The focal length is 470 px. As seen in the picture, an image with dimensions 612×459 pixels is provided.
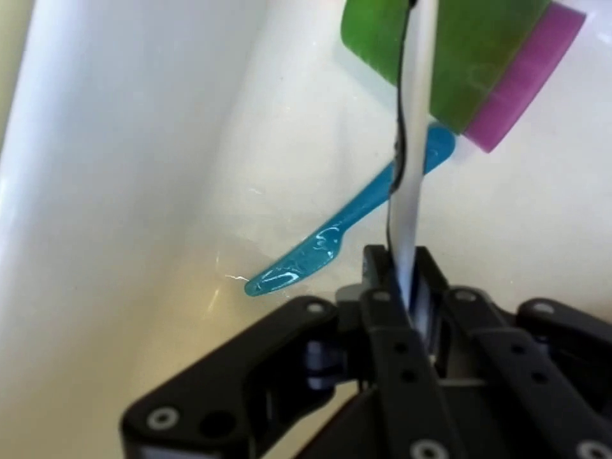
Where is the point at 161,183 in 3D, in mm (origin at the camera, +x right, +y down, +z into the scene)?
(-79, -25, 258)

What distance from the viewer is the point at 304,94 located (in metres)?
0.296

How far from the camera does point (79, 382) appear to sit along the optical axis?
0.932ft

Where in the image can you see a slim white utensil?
(420,83)

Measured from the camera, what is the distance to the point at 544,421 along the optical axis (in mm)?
75

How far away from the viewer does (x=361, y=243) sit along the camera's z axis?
315 mm

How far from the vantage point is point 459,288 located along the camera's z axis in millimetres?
134

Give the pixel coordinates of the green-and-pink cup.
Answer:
(475, 51)

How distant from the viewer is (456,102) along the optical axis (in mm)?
226

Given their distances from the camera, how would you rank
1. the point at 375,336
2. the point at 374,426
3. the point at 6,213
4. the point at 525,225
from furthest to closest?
the point at 525,225
the point at 6,213
the point at 375,336
the point at 374,426

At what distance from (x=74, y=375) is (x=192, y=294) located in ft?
0.300

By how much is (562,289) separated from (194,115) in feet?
0.824

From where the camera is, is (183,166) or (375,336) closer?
(375,336)

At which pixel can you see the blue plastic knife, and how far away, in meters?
(313, 252), 0.320 meters

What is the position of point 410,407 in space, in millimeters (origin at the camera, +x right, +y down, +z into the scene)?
(17, 30, 78)

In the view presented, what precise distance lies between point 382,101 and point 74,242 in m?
0.191

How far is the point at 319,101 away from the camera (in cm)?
29.6

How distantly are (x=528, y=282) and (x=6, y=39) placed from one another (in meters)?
0.301

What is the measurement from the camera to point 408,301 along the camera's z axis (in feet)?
0.520

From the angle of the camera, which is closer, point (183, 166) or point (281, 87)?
point (183, 166)
